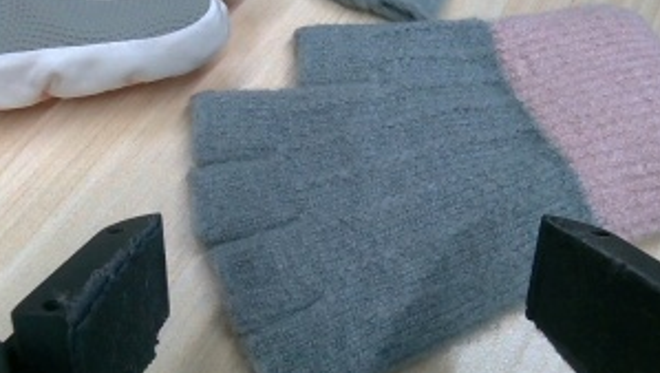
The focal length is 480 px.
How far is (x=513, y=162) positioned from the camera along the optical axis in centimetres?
14.4

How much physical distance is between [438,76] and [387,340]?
0.087 meters

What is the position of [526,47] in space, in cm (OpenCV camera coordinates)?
(6.3, -4.5, 16.0)

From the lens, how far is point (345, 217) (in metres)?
0.138

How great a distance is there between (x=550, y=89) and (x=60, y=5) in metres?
0.146

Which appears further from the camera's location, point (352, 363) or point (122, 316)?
point (352, 363)

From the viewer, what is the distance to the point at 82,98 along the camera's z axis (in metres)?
0.147

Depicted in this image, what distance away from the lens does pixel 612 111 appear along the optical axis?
146 millimetres

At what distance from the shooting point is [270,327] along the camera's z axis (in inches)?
4.74

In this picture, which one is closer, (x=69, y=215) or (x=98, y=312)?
(x=98, y=312)

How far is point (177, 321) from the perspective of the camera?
0.119m

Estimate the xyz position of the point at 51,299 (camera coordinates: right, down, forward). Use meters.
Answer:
(-0.037, 0.015, 0.061)

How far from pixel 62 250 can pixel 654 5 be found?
0.231 m

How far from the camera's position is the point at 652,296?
6.8 cm

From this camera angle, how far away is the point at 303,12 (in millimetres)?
176

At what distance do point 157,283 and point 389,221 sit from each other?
0.234 ft

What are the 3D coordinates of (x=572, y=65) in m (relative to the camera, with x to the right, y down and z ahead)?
(0.076, -0.038, 0.156)

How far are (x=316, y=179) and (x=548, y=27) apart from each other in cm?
9.4

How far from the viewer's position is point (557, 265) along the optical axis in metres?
0.088

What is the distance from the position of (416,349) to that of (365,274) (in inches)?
0.92
